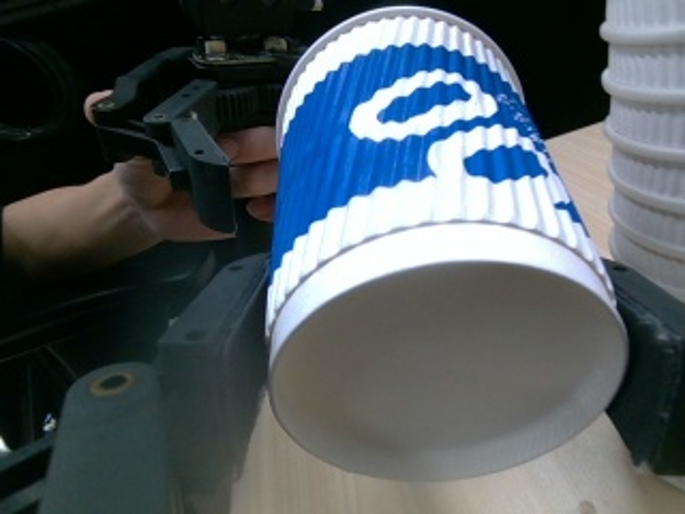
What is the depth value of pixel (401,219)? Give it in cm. I'd estimate 6.3 centimetres.
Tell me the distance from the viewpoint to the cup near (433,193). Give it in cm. Close to 6.5 centimetres.
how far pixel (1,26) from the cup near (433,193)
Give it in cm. About 141.7 centimetres apart.
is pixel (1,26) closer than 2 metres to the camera Yep.
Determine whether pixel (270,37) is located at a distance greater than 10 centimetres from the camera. Yep.
